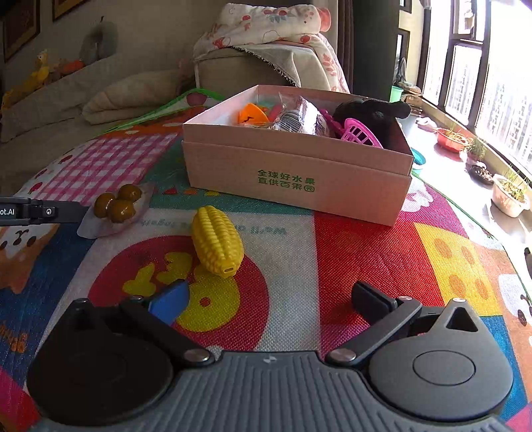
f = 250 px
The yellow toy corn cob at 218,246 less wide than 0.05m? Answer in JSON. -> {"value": true}
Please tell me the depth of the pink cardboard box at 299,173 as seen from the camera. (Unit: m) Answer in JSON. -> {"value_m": 0.195}
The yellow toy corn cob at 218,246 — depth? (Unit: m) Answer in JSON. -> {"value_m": 0.149}
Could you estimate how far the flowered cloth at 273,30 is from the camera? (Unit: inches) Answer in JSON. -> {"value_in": 16.5}
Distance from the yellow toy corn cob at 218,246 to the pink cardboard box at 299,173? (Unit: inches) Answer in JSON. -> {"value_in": 3.5}
